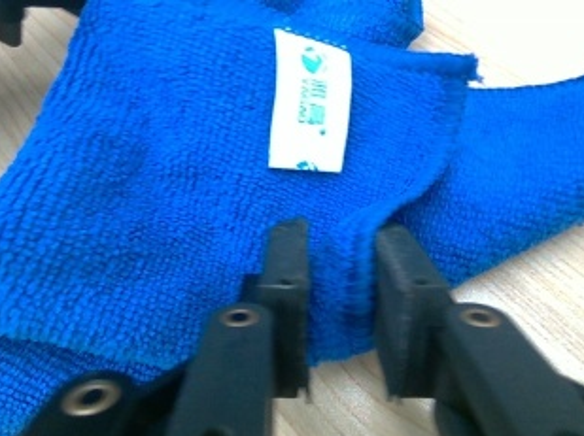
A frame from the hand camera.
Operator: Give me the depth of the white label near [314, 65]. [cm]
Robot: Roughly 9.6 centimeters
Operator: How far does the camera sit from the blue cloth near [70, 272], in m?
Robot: Roughly 0.078 meters
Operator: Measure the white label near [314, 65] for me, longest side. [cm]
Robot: Roughly 3.0 centimeters
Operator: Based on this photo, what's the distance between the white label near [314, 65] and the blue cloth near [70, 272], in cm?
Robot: Roughly 6.9 centimeters
